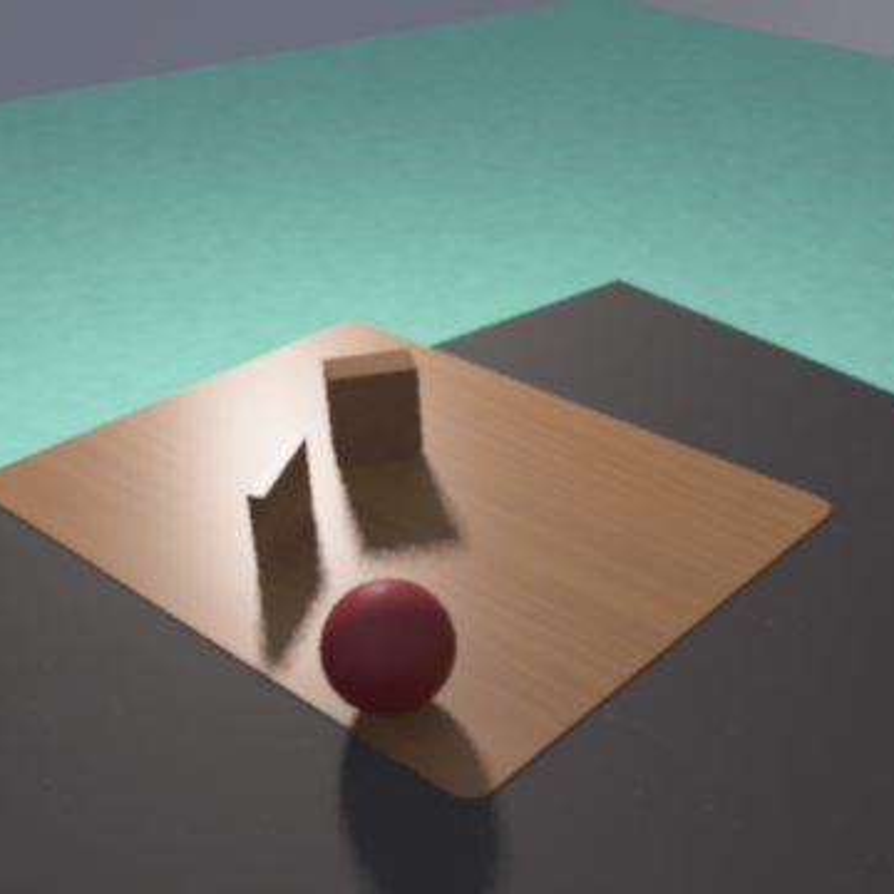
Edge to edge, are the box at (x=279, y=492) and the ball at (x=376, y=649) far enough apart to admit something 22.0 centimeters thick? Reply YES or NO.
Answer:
NO
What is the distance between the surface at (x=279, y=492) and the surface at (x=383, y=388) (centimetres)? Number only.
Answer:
12.8
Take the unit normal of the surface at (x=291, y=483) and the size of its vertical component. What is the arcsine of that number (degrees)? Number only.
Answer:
1
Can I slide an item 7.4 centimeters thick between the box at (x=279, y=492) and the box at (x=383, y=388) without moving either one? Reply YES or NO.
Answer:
NO
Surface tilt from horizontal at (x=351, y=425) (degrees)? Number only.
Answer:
90
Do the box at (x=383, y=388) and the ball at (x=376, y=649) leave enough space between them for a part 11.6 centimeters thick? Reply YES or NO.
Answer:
YES
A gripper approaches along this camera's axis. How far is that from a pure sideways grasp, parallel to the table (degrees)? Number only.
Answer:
30
